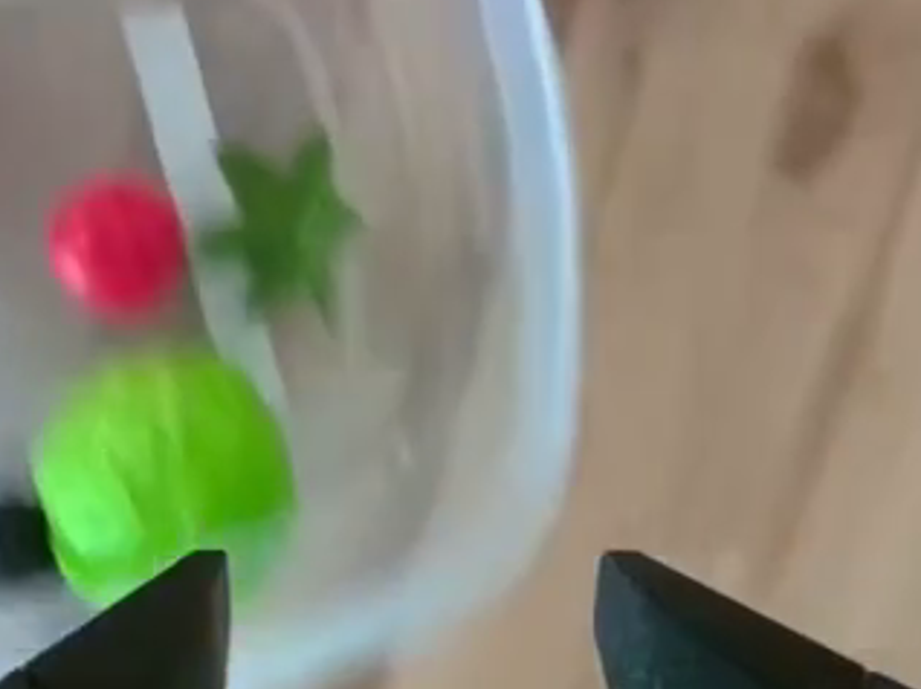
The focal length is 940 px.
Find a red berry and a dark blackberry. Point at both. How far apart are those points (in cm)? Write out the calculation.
Red berry: at (117, 227), depth ~ 18.3 cm
Dark blackberry: at (1, 534), depth ~ 19.5 cm
Gap in the image plane ~ 6.7 cm
Depth gap = 19.5 - 18.3 = 1.2 cm
Total distance = sqrt(gap in the image plane**2 + depth gap**2) = sqrt(6.7**2 + 1.2**2) = 6.8 cm
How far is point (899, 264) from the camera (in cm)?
22.8
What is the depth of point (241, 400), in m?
0.177
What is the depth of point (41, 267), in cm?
19.4
